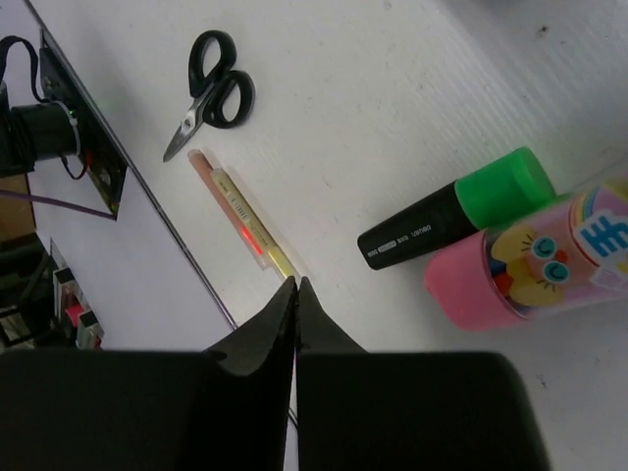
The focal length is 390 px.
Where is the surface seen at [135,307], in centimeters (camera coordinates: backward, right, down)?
(-58.8, -27.5, 10.2)

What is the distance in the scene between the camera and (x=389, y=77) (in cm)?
19.0

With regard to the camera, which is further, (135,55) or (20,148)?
(20,148)

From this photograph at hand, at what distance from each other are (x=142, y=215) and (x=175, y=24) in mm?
227

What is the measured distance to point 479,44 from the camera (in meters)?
0.16

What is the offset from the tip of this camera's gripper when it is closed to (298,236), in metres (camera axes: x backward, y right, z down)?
(-0.130, -0.005, -0.020)

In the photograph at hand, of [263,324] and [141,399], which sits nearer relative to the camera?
[141,399]

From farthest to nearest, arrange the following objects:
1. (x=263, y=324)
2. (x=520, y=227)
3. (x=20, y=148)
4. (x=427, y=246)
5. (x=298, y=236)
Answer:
1. (x=20, y=148)
2. (x=298, y=236)
3. (x=427, y=246)
4. (x=520, y=227)
5. (x=263, y=324)

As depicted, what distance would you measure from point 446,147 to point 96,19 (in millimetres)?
367

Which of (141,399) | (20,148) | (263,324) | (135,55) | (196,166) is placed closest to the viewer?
(141,399)

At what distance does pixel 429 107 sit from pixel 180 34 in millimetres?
210

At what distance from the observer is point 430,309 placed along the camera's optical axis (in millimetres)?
224

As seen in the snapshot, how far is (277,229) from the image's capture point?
11.52 inches

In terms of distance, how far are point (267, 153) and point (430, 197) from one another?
0.421 ft

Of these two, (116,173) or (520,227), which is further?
(116,173)

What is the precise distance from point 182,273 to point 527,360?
0.35 metres

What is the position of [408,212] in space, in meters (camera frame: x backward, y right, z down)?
(-0.198, 0.049, -0.015)

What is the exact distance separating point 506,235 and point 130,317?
62.3 cm

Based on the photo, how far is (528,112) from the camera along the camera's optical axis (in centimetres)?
15.6

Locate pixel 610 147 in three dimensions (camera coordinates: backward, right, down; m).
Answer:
(-0.142, 0.111, -0.035)

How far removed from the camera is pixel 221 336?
1.380 ft

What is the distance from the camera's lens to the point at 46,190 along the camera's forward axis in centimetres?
71.2

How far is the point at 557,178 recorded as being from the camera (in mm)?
157

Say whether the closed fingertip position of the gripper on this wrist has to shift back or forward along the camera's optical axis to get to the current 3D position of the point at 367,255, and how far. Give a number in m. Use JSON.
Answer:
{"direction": "forward", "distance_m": 0.077}

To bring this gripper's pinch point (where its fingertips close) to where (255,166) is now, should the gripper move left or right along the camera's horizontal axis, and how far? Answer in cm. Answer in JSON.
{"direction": "left", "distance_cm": 3.7}

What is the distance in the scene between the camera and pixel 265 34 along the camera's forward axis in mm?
233

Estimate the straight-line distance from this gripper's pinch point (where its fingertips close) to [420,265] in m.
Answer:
0.10
